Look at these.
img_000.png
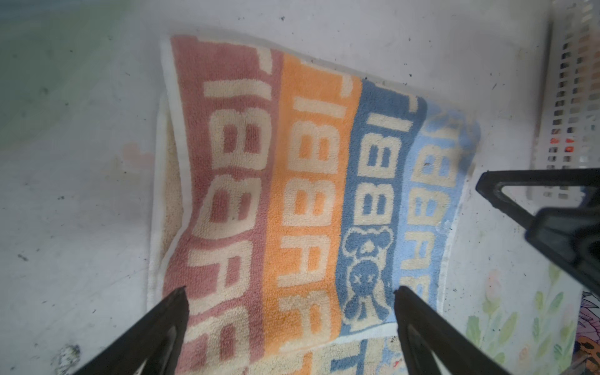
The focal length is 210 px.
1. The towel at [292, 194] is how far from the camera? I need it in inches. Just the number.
6.2
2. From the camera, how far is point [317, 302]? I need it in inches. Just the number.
6.5
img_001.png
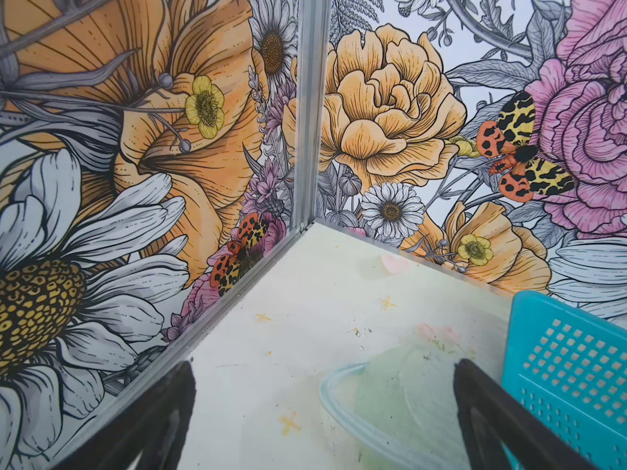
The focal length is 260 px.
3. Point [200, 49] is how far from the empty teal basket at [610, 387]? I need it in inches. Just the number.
22.9
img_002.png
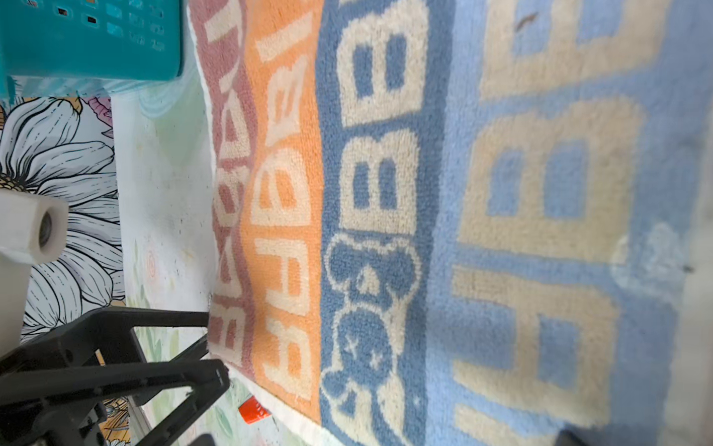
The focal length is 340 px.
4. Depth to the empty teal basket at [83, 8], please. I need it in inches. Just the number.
9.7
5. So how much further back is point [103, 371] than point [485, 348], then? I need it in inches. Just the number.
2.0
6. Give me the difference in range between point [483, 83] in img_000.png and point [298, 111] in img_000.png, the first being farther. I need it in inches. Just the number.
3.2
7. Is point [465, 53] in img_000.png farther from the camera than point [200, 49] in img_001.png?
no
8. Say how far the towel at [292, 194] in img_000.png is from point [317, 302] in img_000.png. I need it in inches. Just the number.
3.2
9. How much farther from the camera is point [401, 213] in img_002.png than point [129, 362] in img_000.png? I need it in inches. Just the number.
2.2
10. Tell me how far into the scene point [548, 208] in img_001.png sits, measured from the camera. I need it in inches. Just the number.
15.5
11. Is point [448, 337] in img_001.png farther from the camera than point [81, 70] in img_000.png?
yes
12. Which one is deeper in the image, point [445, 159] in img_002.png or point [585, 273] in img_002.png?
point [445, 159] in img_002.png
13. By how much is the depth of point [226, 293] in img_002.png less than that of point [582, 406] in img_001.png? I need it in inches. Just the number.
3.5
